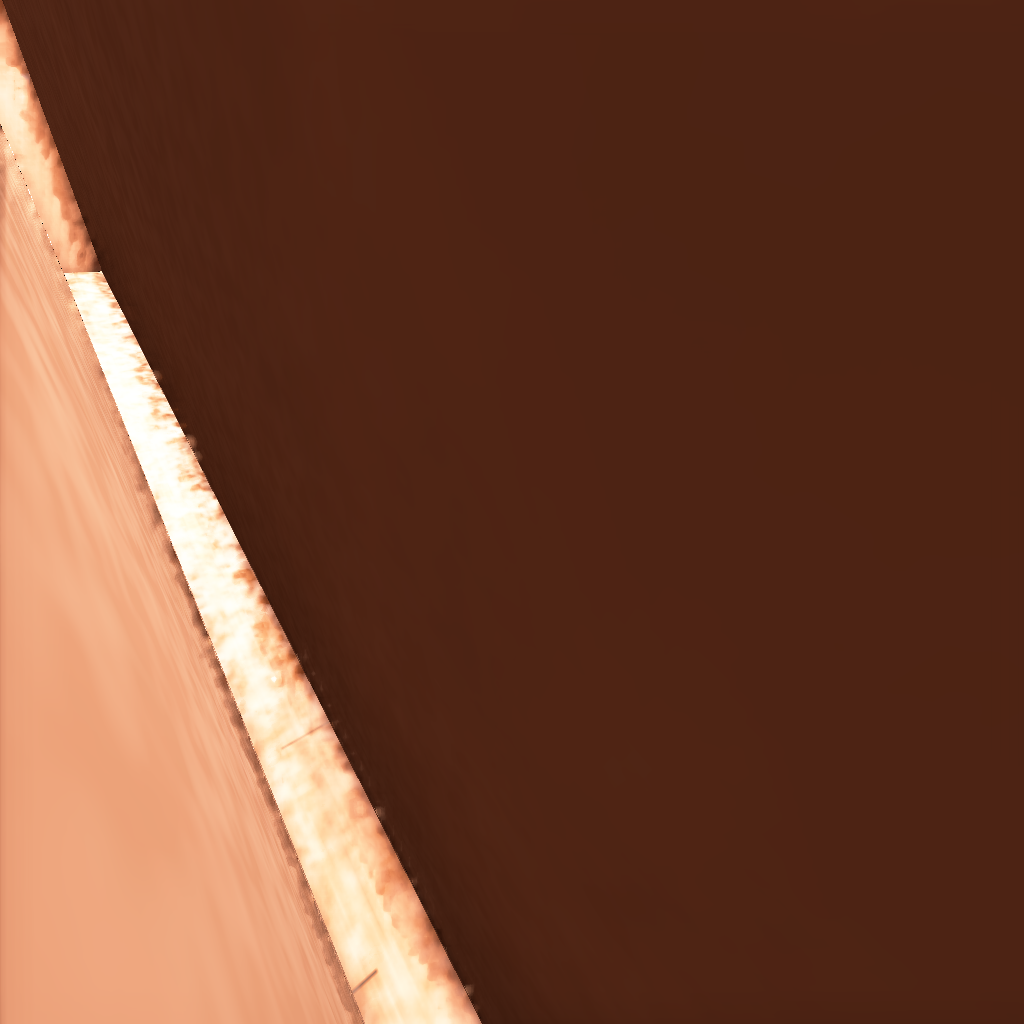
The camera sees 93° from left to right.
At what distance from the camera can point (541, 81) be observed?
127 millimetres

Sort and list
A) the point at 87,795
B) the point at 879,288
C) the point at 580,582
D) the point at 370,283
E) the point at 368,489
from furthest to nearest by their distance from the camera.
the point at 368,489 → the point at 370,283 → the point at 580,582 → the point at 879,288 → the point at 87,795

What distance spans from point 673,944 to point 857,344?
256 mm

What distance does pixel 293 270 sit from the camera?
0.312 m

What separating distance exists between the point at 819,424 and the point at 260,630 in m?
1.145

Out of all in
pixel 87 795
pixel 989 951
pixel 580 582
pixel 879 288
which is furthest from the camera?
pixel 580 582

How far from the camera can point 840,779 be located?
0.125m

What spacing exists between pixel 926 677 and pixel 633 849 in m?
0.166

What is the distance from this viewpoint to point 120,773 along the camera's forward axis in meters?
0.072

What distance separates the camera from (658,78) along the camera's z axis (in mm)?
105

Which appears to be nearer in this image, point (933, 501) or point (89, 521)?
point (933, 501)

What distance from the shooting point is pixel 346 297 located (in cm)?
26.3

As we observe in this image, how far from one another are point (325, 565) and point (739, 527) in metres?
0.475

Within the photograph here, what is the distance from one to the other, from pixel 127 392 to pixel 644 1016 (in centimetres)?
190.8

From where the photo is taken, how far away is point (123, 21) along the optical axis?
0.443 meters

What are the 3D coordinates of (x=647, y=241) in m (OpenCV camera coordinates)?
(0.033, -0.066, 0.119)

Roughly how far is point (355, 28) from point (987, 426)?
0.782 ft

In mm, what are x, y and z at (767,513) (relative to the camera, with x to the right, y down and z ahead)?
(62, 0, 117)

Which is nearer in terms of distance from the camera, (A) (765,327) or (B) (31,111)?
(A) (765,327)

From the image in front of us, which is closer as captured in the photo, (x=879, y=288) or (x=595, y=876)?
(x=879, y=288)

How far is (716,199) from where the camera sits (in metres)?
0.104

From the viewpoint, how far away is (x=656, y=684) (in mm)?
169

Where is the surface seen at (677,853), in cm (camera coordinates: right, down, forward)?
(6.5, 13.5, 19.1)
